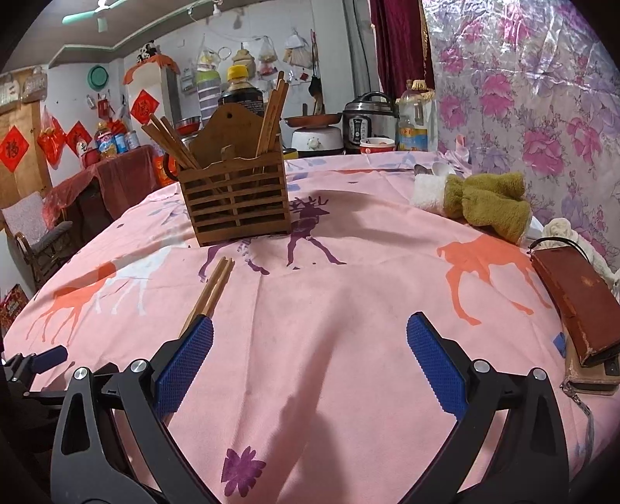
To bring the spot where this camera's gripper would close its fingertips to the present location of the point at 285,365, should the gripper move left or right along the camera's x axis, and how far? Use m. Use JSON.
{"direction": "left", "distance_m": 0.019}

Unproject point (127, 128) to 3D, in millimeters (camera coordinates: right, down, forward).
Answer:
(-2270, -1481, 2017)

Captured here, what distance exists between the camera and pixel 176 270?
10.96 inches

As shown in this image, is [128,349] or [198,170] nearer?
[128,349]

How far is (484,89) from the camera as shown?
35.4 cm

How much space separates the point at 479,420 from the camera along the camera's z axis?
0.04 meters

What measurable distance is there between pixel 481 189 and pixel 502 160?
27.6 cm

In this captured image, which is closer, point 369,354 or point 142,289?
point 369,354

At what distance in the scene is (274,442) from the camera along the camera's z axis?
0.10 metres

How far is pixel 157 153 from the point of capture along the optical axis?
1881 mm

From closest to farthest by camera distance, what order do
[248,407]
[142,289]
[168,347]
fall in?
[168,347] → [248,407] → [142,289]

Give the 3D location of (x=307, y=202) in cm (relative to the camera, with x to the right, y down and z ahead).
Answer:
(-0.6, -8.0, 41.2)

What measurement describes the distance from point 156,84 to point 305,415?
284.5 centimetres

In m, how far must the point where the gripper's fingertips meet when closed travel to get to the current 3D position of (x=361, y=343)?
0.06

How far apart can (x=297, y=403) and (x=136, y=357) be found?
155 millimetres

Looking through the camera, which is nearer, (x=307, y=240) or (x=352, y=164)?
(x=307, y=240)

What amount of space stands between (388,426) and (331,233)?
0.24 meters

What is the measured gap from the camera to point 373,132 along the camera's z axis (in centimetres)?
86.4

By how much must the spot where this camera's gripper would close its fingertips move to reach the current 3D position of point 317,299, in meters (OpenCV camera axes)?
(0.006, 0.009, 0.079)

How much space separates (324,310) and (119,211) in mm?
1923

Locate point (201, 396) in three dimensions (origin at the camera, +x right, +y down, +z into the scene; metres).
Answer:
(-0.077, 0.105, 0.133)

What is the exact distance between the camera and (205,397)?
13.2 centimetres

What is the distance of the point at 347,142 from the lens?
93.2 cm

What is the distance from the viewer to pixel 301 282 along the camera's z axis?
0.23 metres

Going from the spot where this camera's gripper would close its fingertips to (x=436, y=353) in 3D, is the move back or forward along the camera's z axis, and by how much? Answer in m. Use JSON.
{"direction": "back", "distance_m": 0.050}

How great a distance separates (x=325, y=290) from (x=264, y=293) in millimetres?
60

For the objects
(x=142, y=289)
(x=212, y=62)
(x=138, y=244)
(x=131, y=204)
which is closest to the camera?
(x=142, y=289)
